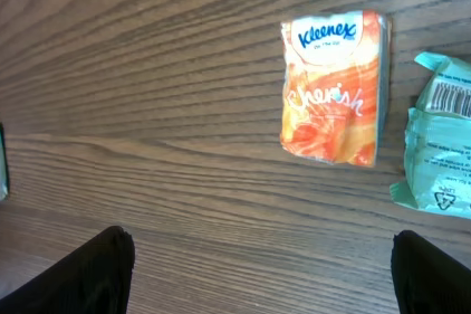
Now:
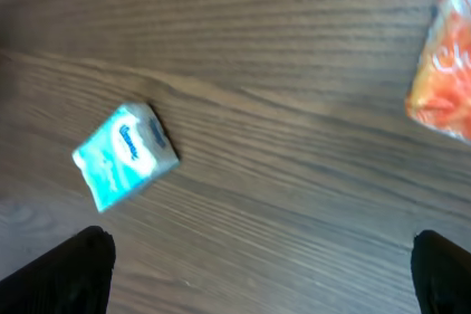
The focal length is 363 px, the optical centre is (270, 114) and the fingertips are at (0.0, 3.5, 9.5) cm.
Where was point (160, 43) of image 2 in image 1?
[90, 112]
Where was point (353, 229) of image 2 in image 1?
[273, 250]
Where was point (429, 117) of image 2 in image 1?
[296, 148]
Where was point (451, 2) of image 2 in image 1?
[288, 55]
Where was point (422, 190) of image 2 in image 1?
[318, 207]
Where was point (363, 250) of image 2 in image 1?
[284, 267]
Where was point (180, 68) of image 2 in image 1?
[111, 132]
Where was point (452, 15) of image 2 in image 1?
[291, 65]
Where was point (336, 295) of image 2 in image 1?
[273, 312]
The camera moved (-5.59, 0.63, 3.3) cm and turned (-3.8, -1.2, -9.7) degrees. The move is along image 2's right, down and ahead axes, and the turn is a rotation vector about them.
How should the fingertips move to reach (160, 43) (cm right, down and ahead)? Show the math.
In image 1: (90, 112)
Lens distortion: small
Corrected for the turn = (90, 112) rotated by (3.8, 1.2, 9.7) degrees = (103, 59)
Shift in x = 103 − 160 = -57 px
Pixels from centre = 103 − 270 = -167 px
Depth = (focal length × move right − pixels from centre × move ahead) / shift = (363 × (-5.59) − (-167) × 3.3) / (-57) = (-2029.17 − (-551.1)) / (-57) = -1478.07 / (-57) = 25.9 cm
Right of the camera = (x − centre x) × depth / focal length = (160 − 270) × 25.9 / 363 = -7.8 cm
Down from the camera = (y − centre y) × depth / focal length = (43 − 114) × 25.9 / 363 = -5.1 cm
Offset = (right, down, depth) − fingertips = (-7.8, -5.1, 25.9) − (0.0, 3.5, 9.5) = (-7.8, -8.6, 16.4) cm
If I closed now, would that point be between the fingertips? no
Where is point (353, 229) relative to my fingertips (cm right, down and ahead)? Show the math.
In image 1: (273, 250)
Lens distortion: small
Corrected for the turn = (273, 250) rotated by (3.8, 1.2, 9.7) degrees = (260, 222)
Shift in x = 260 − 353 = -93 px
Pixels from centre = 260 − 270 = -10 px
Depth = (focal length × move right − pixels from centre × move ahead) / shift = (363 × (-5.59) − (-10) × 3.3) / (-93) = (-2029.17 − (-33)) / (-93) = -1996.17 / (-93) = 21.5 cm
Right of the camera = (x − centre x) × depth / focal length = (353 − 270) × 21.5 / 363 = 4.9 cm
Down from the camera = (y − centre y) × depth / focal length = (229 − 114) × 21.5 / 363 = 6.8 cm
Offset = (right, down, depth) − fingertips = (4.9, 6.8, 21.5) − (0.0, 3.5, 9.5) = (4.9, 3.3, 12.0) cm
If I closed now, would that point be between the fingertips? no
